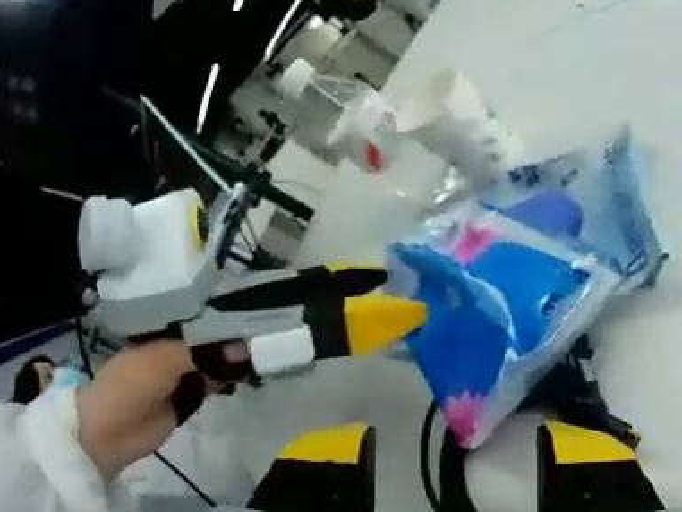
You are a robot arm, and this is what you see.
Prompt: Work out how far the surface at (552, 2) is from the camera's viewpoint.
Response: 33.9 cm.

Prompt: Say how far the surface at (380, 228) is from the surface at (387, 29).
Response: 346.2 cm.

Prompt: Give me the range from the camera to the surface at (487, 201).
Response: 25.6 cm.

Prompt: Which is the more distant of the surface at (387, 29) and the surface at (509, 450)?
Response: The surface at (387, 29).

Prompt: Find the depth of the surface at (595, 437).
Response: 7.4 cm.

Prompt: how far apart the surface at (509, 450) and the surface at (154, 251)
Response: 20.6 cm.

